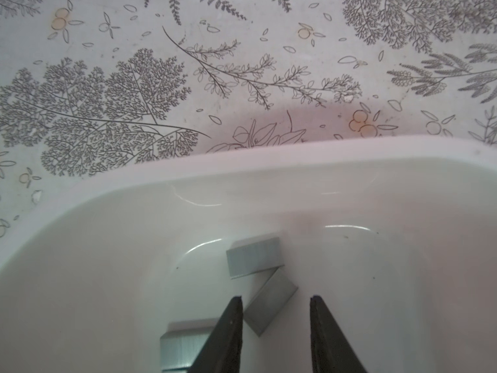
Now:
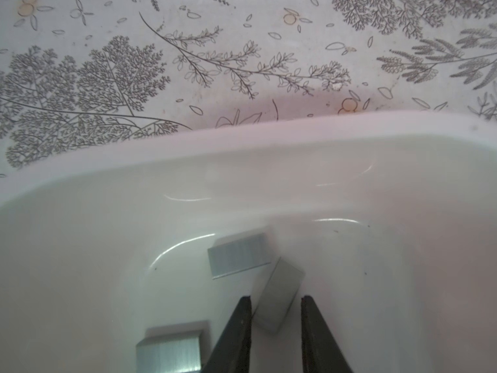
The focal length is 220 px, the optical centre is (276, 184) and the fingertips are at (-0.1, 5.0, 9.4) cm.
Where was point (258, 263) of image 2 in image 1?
[273, 265]
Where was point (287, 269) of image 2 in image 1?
[299, 271]
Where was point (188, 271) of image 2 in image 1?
[208, 272]
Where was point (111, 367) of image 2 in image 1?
[137, 357]
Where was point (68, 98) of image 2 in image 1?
[97, 107]
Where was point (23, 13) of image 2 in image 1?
[56, 26]
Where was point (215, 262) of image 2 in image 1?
[232, 264]
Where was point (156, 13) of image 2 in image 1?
[178, 27]
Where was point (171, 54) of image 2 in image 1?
[192, 66]
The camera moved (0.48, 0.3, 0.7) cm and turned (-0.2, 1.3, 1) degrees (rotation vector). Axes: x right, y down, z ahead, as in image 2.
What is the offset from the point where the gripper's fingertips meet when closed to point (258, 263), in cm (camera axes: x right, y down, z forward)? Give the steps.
Match in image 1: (273, 265)
Lens distortion: small
Corrected for the turn = (273, 265) rotated by (0.2, -1.3, -1) degrees = (269, 264)
Disparity in x = 269 - 258 = 11 px
Pixels from centre = 269 - 276 = -7 px
Depth = (focal length * move right - pixels from centre * move ahead) / disparity = (220 * 0.48 - (-7) * 0.7) / 11 = (105.6 - (-4.9)) / 11 = 110.5 / 11 = 10.0 cm
Right of the camera: about -0.8 cm
Down from the camera: about 3.4 cm
Offset = (right, down, depth) - fingertips = (-0.8, 3.4, 10.0) - (-0.1, 5.0, 9.4) = (-0.7, -1.6, 0.6) cm
Is that point where the fingertips would close? maybe
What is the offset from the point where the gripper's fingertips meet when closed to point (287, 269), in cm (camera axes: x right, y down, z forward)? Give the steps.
Match in image 1: (299, 271)
Lens distortion: small
Corrected for the turn = (299, 271) rotated by (0.2, -1.3, -1) degrees = (295, 270)
Disparity in x = 295 - 287 = 8 px, too small to triangulate
Depth: about 10.1 cm
Right of the camera: about 0.5 cm
Down from the camera: about 3.7 cm
Offset = (right, down, depth) - fingertips = (0.5, 3.7, 10.1) - (-0.1, 5.0, 9.4) = (0.6, -1.3, 0.7) cm
Is that point where the fingertips would close? maybe
